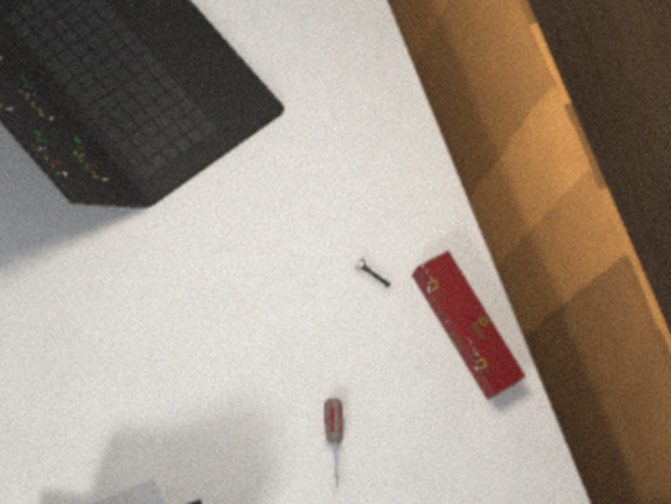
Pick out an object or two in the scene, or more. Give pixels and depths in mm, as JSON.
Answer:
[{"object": "laptop", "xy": [100, 71], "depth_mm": 1461}, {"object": "box", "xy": [468, 324], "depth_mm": 1403}]

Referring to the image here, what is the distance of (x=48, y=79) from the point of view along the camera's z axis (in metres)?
1.448

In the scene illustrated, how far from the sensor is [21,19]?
57.74 inches

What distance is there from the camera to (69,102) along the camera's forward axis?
1442mm

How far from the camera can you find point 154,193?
142.1 centimetres

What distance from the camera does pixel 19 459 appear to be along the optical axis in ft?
4.283

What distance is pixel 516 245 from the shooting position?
1.645 m

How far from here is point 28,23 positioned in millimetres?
1467

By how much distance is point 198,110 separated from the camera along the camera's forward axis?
146.5 centimetres
